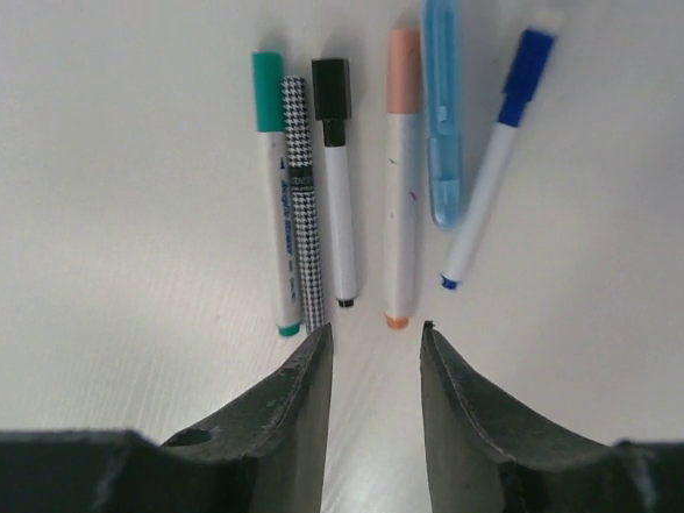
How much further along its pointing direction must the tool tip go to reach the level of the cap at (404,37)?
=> 10.9 cm
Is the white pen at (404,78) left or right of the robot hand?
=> right
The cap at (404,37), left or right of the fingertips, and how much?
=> right: 1.0 cm
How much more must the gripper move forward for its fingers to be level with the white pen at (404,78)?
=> 10.1 cm
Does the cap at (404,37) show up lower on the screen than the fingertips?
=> no
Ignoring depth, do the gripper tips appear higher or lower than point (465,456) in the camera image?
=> higher
